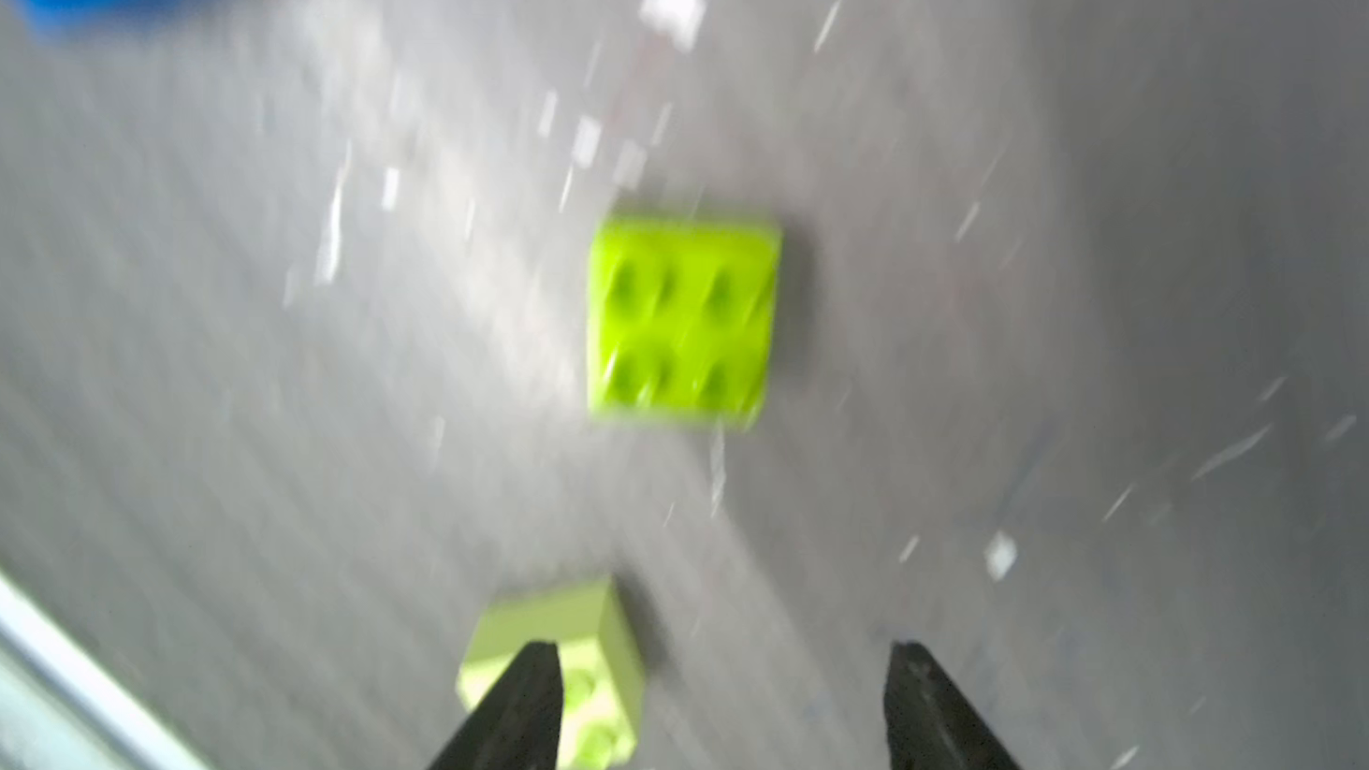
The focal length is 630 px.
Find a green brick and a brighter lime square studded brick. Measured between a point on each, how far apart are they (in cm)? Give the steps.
Green brick: pixel (581, 619), depth ~ 14.7 cm
Brighter lime square studded brick: pixel (681, 276), depth ~ 11.0 cm
Offset across the image ~ 7.7 cm
Depth offset = 14.7 - 11.0 = 3.7 cm
Total distance = sqrt(offset across the image**2 + depth offset**2) = sqrt(7.7**2 + 3.7**2) = 8.5 cm
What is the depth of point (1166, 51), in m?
0.118
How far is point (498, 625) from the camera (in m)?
0.153
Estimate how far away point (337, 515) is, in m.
0.146
